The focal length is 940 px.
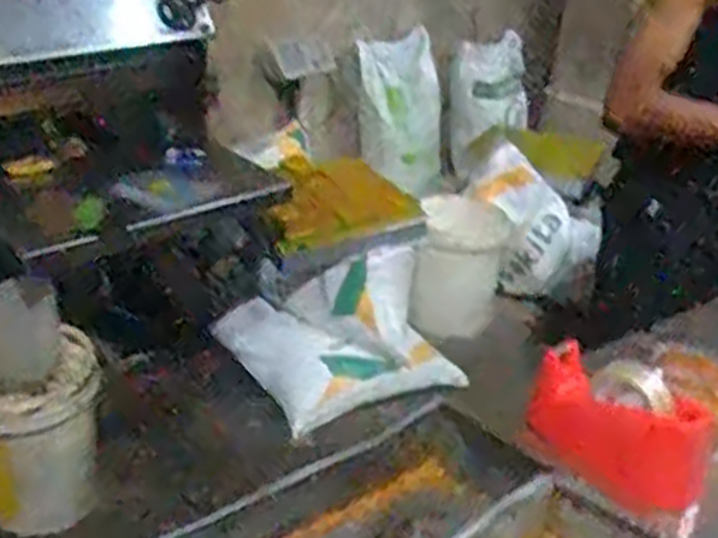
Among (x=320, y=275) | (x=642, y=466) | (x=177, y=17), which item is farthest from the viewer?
(x=320, y=275)

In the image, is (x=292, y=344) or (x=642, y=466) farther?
(x=292, y=344)

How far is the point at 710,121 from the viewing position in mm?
1654

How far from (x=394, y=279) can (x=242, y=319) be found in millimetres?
454

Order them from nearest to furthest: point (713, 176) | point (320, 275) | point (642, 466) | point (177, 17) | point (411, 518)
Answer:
point (411, 518) → point (642, 466) → point (713, 176) → point (177, 17) → point (320, 275)

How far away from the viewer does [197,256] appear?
8.347 feet

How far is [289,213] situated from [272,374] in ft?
1.68

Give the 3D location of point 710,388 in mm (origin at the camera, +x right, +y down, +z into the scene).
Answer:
(398, 136, 1088)

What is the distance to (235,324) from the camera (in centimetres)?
269.0

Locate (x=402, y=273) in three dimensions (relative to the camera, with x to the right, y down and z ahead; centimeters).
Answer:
(12.0, 1.4, 259.4)

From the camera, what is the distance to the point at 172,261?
253.0cm

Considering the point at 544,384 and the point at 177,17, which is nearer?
the point at 544,384

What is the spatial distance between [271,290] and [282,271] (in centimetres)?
7.4

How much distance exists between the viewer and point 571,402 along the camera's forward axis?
1086 mm

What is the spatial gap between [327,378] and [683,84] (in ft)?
4.45

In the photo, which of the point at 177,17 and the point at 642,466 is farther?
the point at 177,17

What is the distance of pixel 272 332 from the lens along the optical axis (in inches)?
106.42

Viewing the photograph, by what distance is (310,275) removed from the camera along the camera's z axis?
2617 millimetres

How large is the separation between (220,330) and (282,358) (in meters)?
0.20

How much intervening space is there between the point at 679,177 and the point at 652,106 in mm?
136

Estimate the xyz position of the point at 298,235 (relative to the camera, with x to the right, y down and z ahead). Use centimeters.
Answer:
(-16.8, -9.2, 257.5)

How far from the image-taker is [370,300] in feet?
8.58

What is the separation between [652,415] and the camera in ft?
3.38
